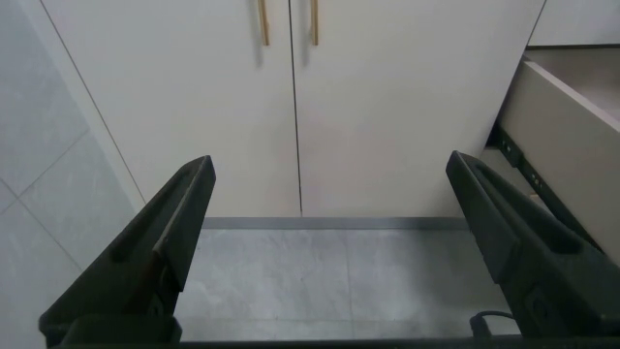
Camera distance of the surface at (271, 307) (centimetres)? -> That's 75.6 centimetres.
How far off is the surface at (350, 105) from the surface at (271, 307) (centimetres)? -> That's roughly 50.2 centimetres.
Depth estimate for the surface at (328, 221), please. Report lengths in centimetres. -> About 90.4 centimetres.
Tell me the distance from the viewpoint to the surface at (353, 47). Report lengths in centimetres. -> I'd estimate 53.4 centimetres.
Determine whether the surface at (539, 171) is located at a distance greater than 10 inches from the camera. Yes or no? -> Yes
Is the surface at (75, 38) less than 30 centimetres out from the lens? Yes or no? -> No
